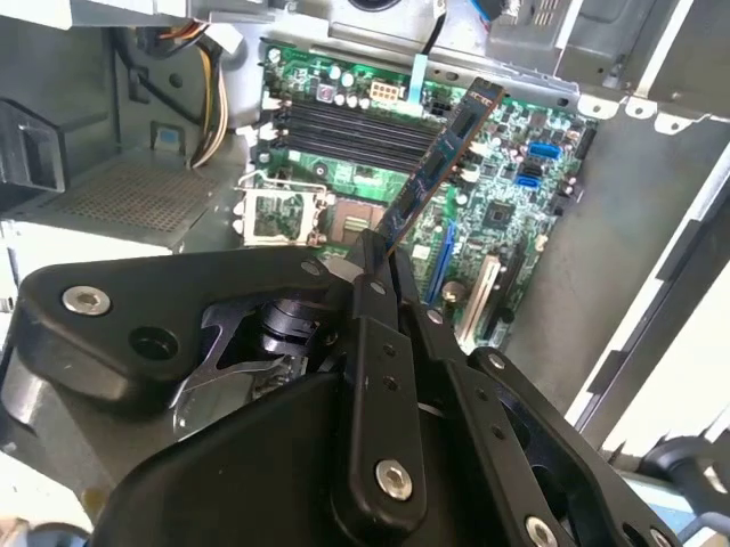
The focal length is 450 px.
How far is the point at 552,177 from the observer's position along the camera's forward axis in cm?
34.8

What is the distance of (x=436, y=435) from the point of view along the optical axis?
83mm

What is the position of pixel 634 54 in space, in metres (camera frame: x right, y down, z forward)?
(0.187, -0.152, 0.309)

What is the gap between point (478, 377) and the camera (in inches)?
3.77

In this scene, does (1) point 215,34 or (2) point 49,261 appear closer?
(2) point 49,261

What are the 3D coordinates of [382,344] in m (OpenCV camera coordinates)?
(0.004, 0.015, 0.092)

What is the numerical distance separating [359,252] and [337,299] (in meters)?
0.04

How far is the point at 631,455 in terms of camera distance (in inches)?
20.27

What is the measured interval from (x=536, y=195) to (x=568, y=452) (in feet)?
0.98

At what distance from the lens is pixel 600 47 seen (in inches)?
12.42

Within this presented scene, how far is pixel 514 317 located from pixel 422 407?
349 mm

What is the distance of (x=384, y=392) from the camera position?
0.08m

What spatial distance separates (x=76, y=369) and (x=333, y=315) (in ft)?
0.19

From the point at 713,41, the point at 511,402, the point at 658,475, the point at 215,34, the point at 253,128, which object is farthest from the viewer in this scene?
the point at 658,475

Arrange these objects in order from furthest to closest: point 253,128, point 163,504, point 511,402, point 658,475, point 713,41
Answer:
point 658,475
point 253,128
point 713,41
point 511,402
point 163,504

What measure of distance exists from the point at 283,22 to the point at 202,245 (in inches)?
6.39

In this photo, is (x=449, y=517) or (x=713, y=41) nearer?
(x=449, y=517)

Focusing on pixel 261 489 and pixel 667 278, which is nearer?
pixel 261 489

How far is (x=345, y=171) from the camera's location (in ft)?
1.15

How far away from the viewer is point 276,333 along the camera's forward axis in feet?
0.35

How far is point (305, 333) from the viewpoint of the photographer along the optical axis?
0.11 m

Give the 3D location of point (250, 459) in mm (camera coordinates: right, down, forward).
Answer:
(-16, 26, 63)

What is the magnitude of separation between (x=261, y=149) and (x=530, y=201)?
214 mm
